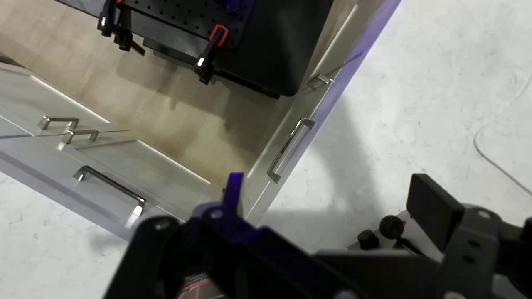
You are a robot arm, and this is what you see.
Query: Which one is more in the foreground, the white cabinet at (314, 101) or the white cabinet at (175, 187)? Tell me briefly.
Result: That's the white cabinet at (314, 101).
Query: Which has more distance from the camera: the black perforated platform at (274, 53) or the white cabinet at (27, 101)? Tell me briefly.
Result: My answer is the white cabinet.
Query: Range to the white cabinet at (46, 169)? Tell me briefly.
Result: Roughly 556 millimetres from the viewpoint.
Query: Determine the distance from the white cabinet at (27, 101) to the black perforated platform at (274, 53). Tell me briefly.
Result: About 722 millimetres, straight-line.
